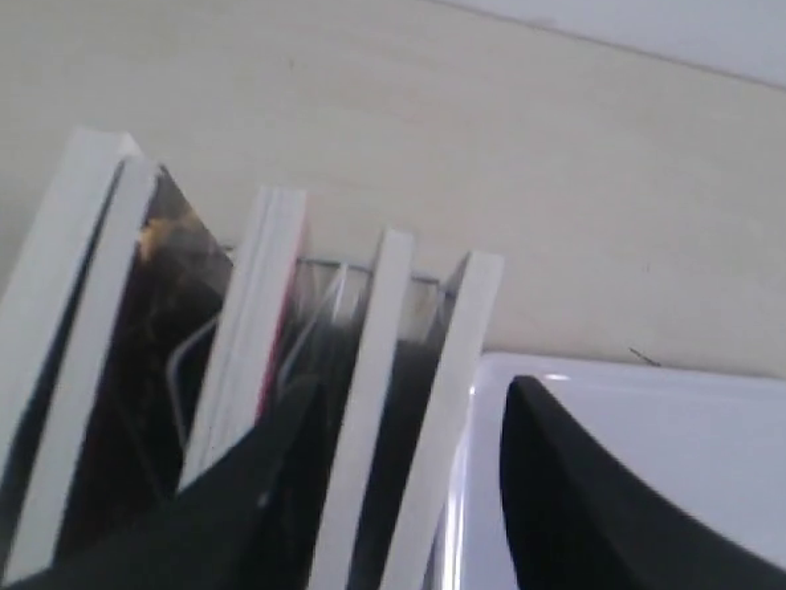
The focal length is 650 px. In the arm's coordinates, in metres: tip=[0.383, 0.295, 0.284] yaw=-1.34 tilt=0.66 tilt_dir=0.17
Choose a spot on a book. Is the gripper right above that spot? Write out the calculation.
Book: pixel (108, 466)
Spot straight below the gripper: (399, 436)
Offset right in the picture ≈ -0.090 m
Offset up in the picture ≈ -0.010 m
Picture right, in the arm's axes = (cos(yaw), sin(yaw)) = (cos(-1.34), sin(-1.34)) = (0.229, -0.973)
Picture up, in the arm's axes = (-sin(yaw), cos(yaw)) = (0.973, 0.229)
Move = offset right · picture right + offset up · picture up = -0.090 · (0.229, -0.973) + (-0.010) · (0.973, 0.229) = (-0.030, 0.085) m
New position = tip + move = (0.383, 0.295) + (-0.030, 0.085) = (0.353, 0.380) m
Length of the move = √((-0.030)² + 0.085²) = 0.090 m
Lined up (within 0.02 m)? 0.090 ≥ 0.02, so no
